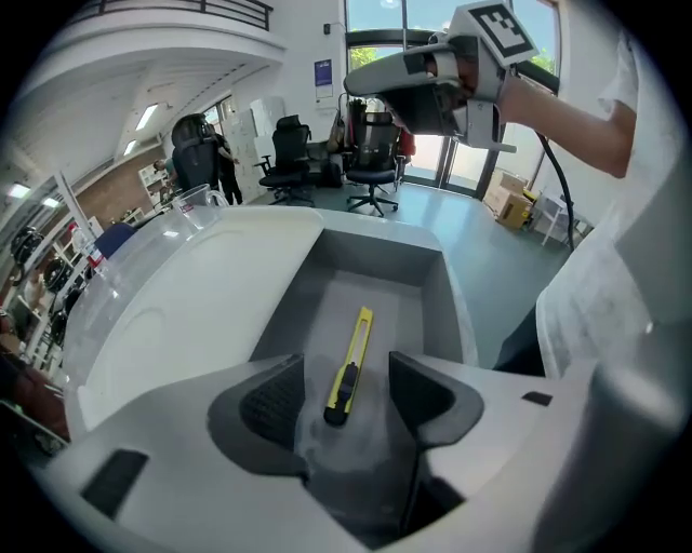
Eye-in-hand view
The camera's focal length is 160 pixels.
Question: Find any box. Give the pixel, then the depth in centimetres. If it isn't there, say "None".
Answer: (430, 283), 15.1cm

